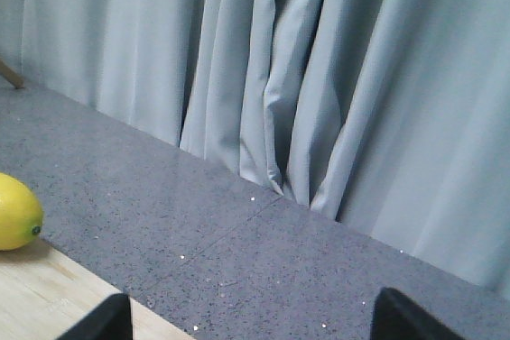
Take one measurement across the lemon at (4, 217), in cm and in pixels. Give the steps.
True size ≈ 6.5 cm
Edge pixels: (4, 174), (4, 249)
Size in the image = 249 - 174 = 75 px
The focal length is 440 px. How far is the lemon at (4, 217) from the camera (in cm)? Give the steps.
Depth = focal length * true size / size in the image = 440 * 6.5 / 75 = 38.1 cm
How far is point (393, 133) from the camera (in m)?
0.591
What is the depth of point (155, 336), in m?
0.350
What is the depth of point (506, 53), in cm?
47.5
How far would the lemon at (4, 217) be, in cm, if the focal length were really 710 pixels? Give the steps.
Depth = focal length * true size / size in the image = 710 * 6.5 / 75 = 61.5 cm
